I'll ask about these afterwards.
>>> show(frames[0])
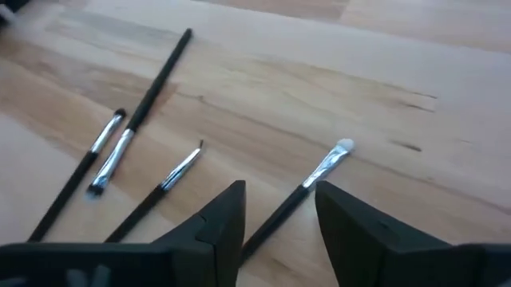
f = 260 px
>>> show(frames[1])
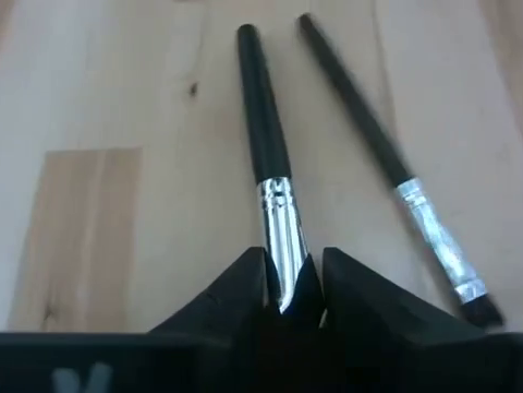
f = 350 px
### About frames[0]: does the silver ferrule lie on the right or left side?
Left

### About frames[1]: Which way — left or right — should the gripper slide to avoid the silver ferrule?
Left

